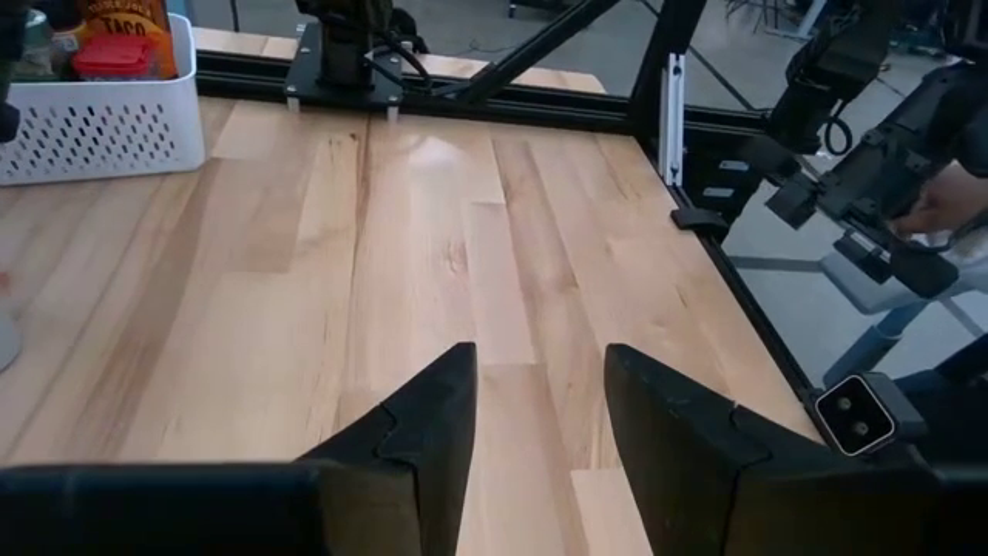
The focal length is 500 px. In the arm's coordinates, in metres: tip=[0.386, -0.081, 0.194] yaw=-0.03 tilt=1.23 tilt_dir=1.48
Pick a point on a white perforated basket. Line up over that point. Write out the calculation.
White perforated basket: pixel (104, 130)
Going straight down, the gripper lands: below the image
Error right in the image ≈ -0.300 m
Error up in the image ≈ 0.298 m
Image right, in the arm's axes = (cos(yaw), sin(yaw)) = (cos(-0.03), sin(-0.03)) = (1.000, -0.030)
Image up, in the arm's axes = (-sin(yaw), cos(yaw)) = (0.030, 1.000)
Move = error right × image right + error up × image up = -0.300 × (1.000, -0.030) + 0.298 × (0.030, 1.000) = (-0.291, 0.307) m
New position = tip + move = (0.386, -0.081) + (-0.291, 0.307) = (0.095, 0.226) m
Distance to move = √((-0.291)² + 0.307²) = 0.423 m
Lined up to begin with (within 0.02 m)? 0.423 ≥ 0.02, so no
